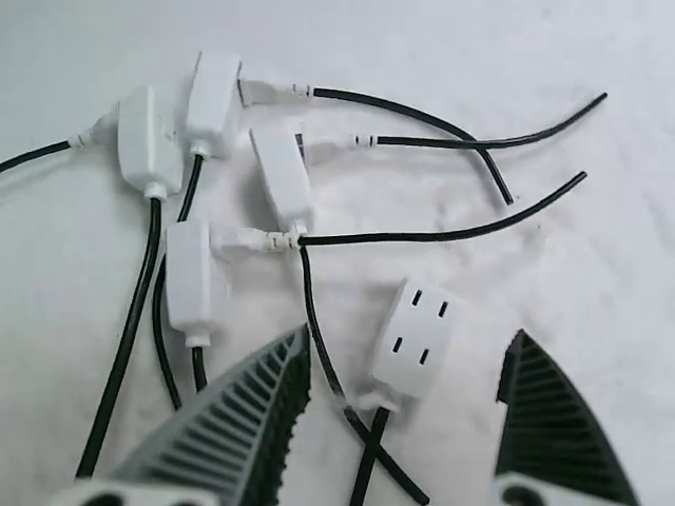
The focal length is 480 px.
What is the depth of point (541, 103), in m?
0.249
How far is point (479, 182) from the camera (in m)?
0.238
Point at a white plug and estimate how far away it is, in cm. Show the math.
Location: (418, 326)
Endpoints: (397, 392), (432, 286)
Size in pixels = sqrt((432 - 397)^2 + (392 - 286)^2) = 112 px
True size: about 4.7 cm
Distance = focal length * true size / size in pixels = 480 * 4.7 / 112 = 20.1 cm
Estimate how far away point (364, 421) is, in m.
0.209
